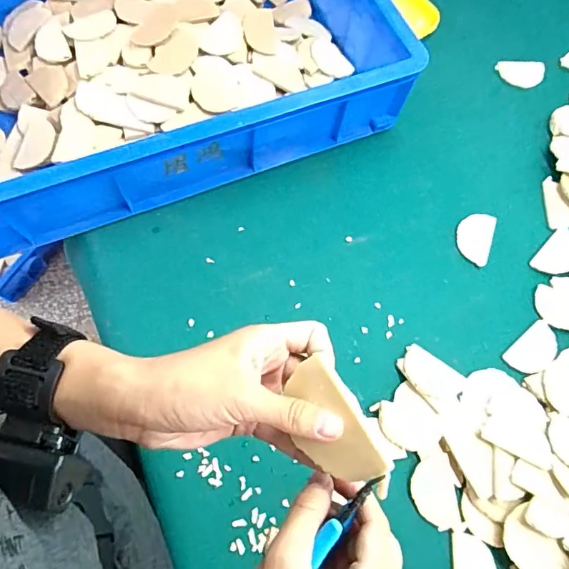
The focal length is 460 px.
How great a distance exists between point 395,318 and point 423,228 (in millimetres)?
134

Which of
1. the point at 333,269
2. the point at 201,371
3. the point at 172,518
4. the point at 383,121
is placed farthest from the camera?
the point at 383,121

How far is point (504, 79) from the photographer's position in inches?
27.06

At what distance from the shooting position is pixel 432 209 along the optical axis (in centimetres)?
60.6

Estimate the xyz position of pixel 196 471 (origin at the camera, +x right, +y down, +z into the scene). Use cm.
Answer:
(-9.1, 19.2, 47.1)

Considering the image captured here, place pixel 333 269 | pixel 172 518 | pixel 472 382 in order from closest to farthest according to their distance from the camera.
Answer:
pixel 172 518 < pixel 472 382 < pixel 333 269

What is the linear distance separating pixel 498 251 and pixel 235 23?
17.86 inches

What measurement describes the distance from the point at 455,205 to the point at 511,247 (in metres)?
0.088

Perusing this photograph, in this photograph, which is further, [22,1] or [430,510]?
[22,1]

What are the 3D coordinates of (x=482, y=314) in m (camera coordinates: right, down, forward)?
(0.239, 0.037, 0.555)

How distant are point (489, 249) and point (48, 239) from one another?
1.781ft

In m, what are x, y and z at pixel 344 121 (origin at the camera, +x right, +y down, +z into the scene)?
(0.079, -0.215, 0.603)

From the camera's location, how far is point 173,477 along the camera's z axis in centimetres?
46.6

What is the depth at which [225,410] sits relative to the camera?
0.234 metres

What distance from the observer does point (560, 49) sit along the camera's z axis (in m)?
0.704

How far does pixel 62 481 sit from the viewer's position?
0.255 metres

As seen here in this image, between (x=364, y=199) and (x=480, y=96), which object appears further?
(x=480, y=96)

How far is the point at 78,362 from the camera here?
0.252 metres

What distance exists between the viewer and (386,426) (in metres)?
0.491

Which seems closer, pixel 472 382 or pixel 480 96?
pixel 472 382

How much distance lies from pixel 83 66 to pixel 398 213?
0.453 metres

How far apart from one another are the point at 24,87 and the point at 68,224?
0.214 metres

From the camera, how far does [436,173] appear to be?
62.3 cm
